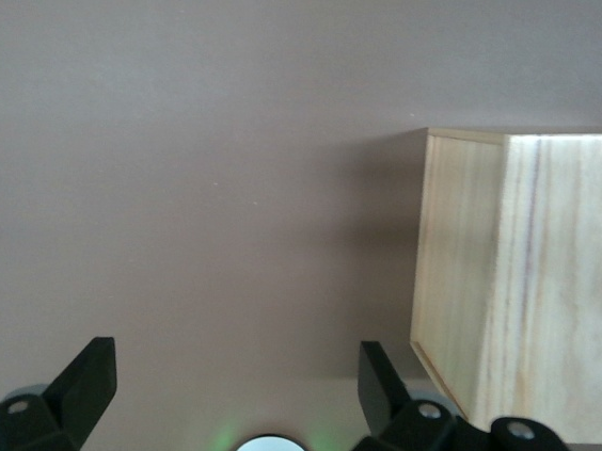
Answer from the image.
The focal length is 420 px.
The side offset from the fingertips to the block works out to 27 centimetres to the right.
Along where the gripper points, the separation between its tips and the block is 26 centimetres.
